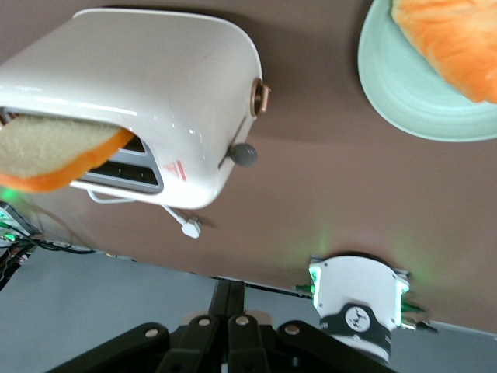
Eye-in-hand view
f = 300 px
What's the grasp width for the toaster button (inches)? Round it. Don't use digits. -> One inch.
